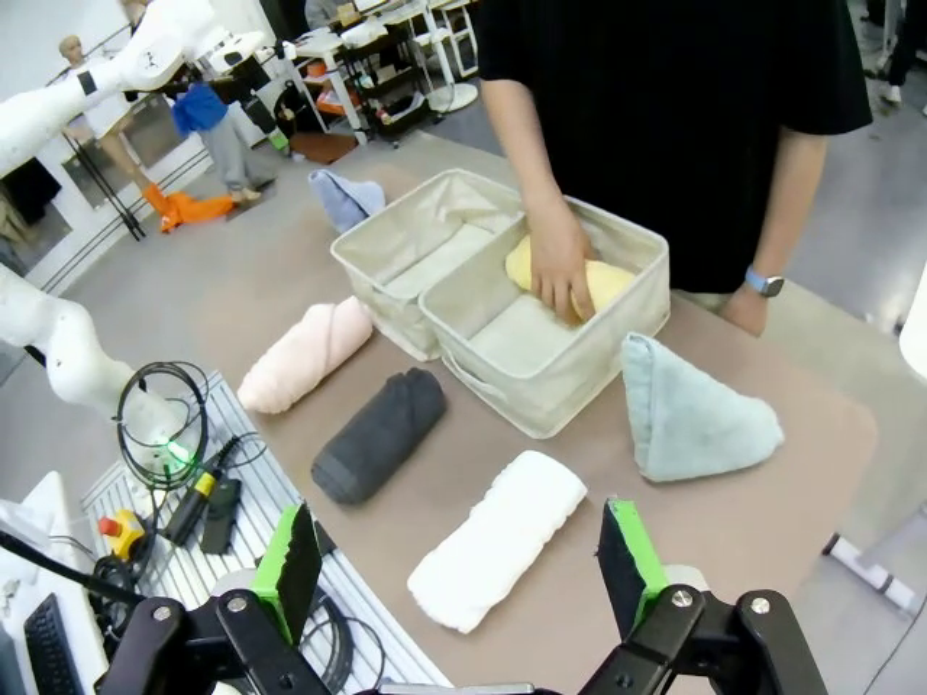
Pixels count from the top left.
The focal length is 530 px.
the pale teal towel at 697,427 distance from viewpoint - 514 millimetres.
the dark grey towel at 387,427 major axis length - 206 millimetres.
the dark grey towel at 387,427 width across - 86 millimetres.
